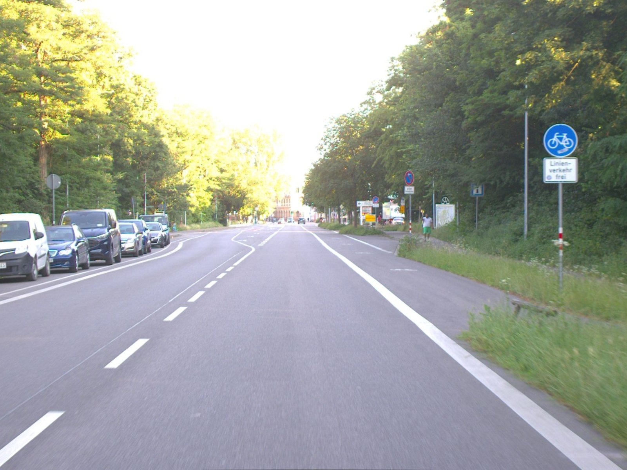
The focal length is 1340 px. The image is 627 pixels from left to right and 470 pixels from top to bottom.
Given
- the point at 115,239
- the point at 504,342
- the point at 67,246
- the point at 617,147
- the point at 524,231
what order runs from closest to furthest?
the point at 504,342 → the point at 67,246 → the point at 617,147 → the point at 115,239 → the point at 524,231

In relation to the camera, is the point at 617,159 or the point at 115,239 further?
the point at 115,239

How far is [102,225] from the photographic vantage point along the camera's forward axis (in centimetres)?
4596

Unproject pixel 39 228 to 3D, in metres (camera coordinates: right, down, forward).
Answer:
(-7.50, -0.16, 36.78)

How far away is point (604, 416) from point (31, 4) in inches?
2116

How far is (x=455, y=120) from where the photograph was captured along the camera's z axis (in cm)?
6702

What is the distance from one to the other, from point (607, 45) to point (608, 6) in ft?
8.78

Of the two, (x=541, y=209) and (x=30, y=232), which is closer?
(x=30, y=232)

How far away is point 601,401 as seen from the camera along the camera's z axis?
9.90 meters

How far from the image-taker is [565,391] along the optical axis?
1108 cm

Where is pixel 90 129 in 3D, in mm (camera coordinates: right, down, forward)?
(-12743, -5998, 76602)

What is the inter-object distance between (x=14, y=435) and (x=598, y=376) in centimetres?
445

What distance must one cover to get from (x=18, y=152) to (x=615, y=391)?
5633 cm

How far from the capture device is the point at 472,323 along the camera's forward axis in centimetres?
1850

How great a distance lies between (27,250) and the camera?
34505 millimetres

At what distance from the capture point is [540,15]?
41.4 meters

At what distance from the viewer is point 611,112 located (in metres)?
48.5

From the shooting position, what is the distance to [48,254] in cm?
3544

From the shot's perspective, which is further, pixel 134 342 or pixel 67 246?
pixel 67 246

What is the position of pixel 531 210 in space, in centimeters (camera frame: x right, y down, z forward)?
(957, -109, 5902)

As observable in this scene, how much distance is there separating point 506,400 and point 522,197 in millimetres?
52299

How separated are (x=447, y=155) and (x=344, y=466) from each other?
70102 mm

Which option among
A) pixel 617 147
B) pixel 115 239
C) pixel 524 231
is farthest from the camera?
pixel 524 231
